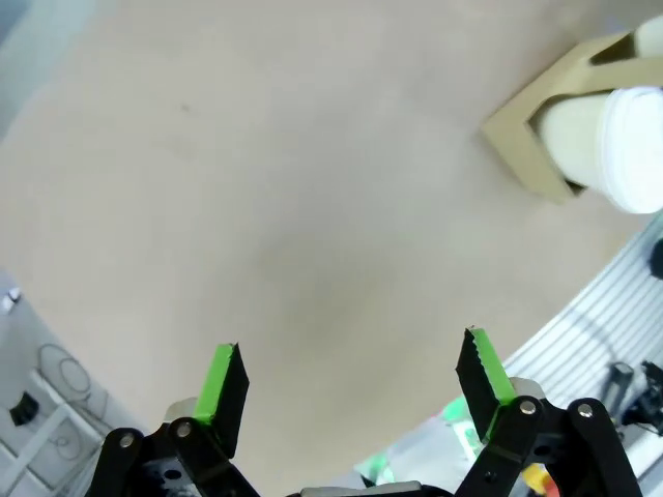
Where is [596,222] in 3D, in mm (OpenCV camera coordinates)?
(307, -37, 360)

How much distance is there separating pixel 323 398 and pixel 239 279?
0.165m

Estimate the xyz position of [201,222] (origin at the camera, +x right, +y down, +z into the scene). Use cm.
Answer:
(-12.7, -3.1, 35.3)

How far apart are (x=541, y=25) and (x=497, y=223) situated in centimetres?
22.6

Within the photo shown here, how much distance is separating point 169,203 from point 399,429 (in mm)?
366

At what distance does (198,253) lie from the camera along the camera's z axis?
0.360m

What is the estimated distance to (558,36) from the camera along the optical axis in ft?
1.007

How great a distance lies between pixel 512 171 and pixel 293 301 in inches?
10.19

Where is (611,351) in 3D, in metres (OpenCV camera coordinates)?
(0.544, 0.189, 0.569)

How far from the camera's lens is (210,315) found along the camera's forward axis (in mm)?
377

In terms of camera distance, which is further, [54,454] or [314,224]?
[54,454]

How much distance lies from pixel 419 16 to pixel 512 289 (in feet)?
0.982

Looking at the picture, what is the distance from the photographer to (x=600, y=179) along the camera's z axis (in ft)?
0.654

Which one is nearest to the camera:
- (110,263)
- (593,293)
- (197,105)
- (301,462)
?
(197,105)

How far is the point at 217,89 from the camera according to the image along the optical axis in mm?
322

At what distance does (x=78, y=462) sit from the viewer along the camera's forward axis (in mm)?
1582

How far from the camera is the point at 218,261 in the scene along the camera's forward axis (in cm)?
36.3

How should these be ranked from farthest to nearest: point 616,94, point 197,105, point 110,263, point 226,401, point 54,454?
point 54,454 > point 110,263 > point 197,105 > point 616,94 > point 226,401

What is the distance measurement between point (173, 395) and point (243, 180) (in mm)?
267

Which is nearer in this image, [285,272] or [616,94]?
[616,94]

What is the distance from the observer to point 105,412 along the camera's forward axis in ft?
4.768

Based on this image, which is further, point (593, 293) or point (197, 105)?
point (593, 293)

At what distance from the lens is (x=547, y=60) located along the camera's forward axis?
0.315 meters
